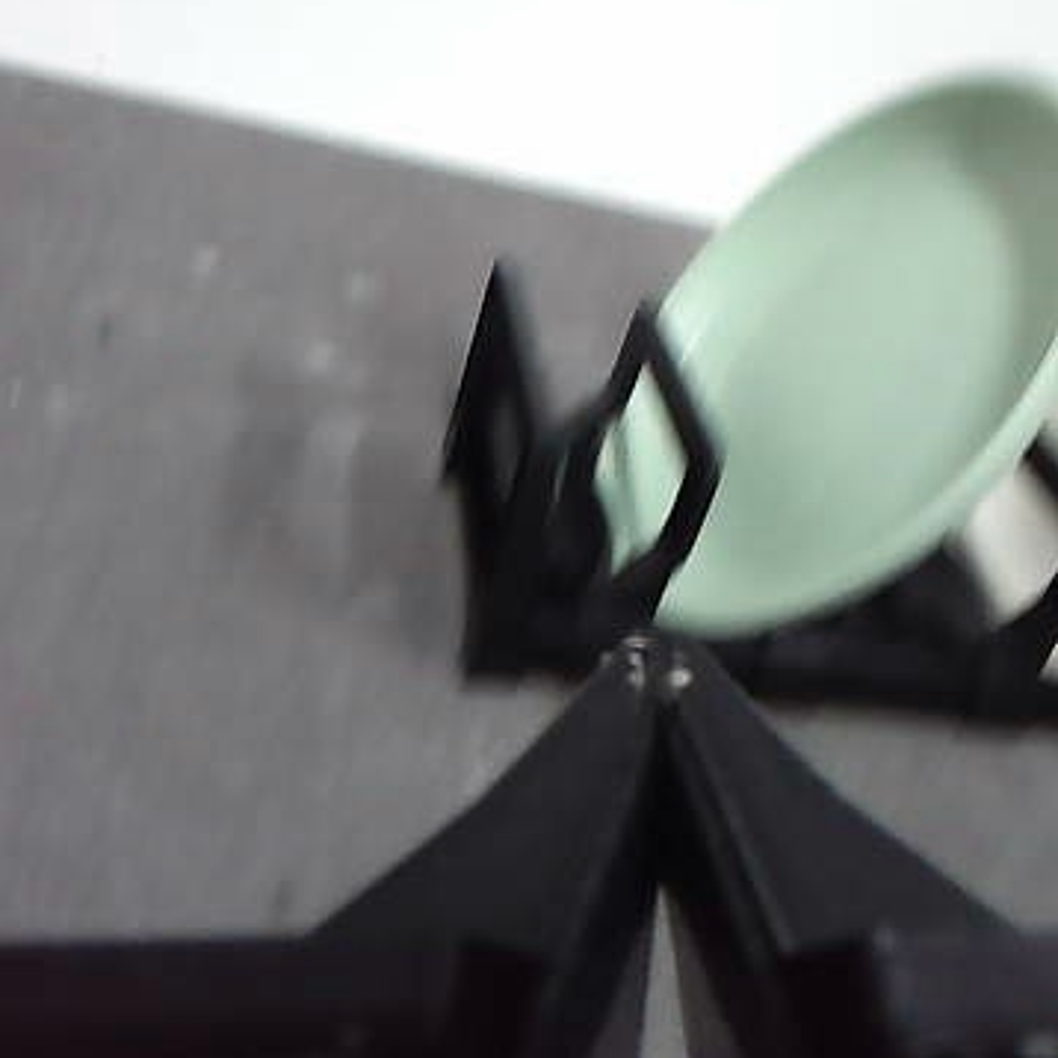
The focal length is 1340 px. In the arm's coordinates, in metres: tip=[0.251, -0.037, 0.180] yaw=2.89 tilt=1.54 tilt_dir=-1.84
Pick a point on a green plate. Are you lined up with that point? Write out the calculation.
Green plate: pixel (888, 353)
Where the gripper would land if lowered vertically: below the picture
Error right in the picture: about 0.092 m
Error up in the picture: about 0.290 m
Picture right, in the arm's axes = (cos(yaw), sin(yaw)) = (cos(2.89), sin(2.89)) = (-0.969, 0.249)
Picture up, in the arm's axes = (-sin(yaw), cos(yaw)) = (-0.249, -0.969)
Move = error right * picture right + error up * picture up = 0.092 * (-0.969, 0.249) + 0.290 * (-0.249, -0.969) = (-0.161, -0.258) m
Target = tip + move = (0.251, -0.037) + (-0.161, -0.258) = (0.090, -0.295) m
Distance to move = sqrt((-0.161)^2 + (-0.258)^2) = 0.304 m
Lined up (within 0.02 m)? 0.304 >= 0.02, so no
